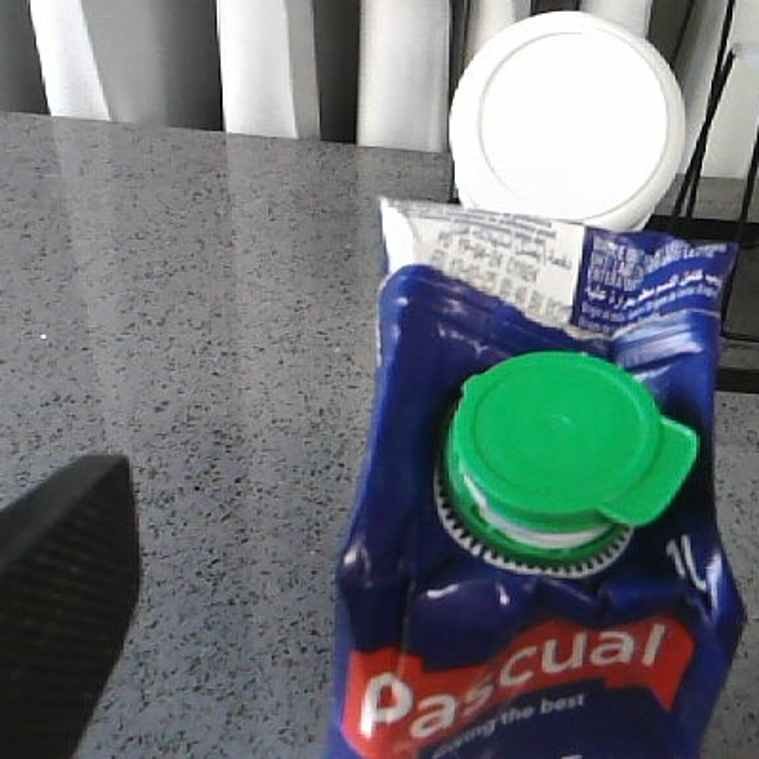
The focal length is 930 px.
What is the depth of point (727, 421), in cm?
41.2
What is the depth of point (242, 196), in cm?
51.8
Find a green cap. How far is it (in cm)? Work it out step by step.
Pixel: (567, 455)
Edge pixels: (462, 395), (652, 519)
Span in pixels = √((652 − 462)² + (519 − 395)²) = 227 px
Actual span ≈ 3.3 cm
Distance from the camera = focal length × actual span ÷ span in pixels = 930 × 3.3 ÷ 227 = 13.5 cm
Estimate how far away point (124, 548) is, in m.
0.09
